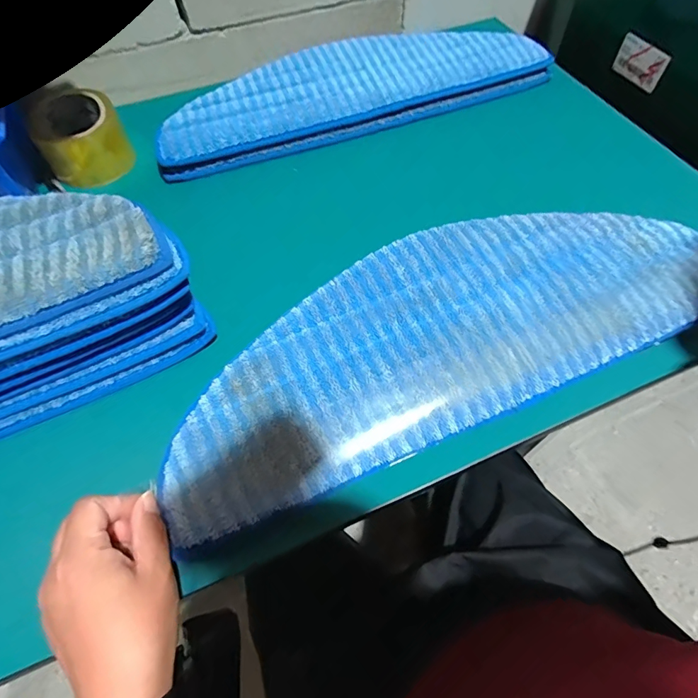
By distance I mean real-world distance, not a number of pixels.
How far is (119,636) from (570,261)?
1.313 ft

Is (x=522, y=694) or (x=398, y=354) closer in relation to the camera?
(x=522, y=694)

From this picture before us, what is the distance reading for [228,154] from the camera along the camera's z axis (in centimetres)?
49.5

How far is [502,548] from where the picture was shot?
1.549 feet

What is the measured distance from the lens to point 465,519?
0.551 metres

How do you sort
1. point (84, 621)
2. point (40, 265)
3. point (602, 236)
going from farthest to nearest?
point (602, 236) → point (40, 265) → point (84, 621)

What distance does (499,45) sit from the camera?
0.583m

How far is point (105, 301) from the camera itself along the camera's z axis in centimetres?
30.1

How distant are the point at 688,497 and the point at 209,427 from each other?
3.926ft

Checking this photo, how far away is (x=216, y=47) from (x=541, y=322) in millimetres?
546

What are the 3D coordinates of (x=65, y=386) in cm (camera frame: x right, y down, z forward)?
(-22.6, 3.0, 34.6)

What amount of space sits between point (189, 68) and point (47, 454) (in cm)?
57.9

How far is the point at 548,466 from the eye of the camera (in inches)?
41.33

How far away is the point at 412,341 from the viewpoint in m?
0.328

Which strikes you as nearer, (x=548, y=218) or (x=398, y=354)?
(x=398, y=354)

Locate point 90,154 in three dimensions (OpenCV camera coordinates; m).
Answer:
(-0.282, -0.212, 0.475)

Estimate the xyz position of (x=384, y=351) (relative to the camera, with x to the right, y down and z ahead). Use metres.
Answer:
(0.026, 0.002, 0.325)

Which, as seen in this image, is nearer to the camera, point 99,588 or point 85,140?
point 99,588

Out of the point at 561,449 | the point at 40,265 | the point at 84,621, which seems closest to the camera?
the point at 84,621

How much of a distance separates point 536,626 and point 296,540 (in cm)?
18.0

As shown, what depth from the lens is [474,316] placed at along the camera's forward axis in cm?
33.7

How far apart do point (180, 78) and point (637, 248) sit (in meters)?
0.582

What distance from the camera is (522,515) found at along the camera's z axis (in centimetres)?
49.8
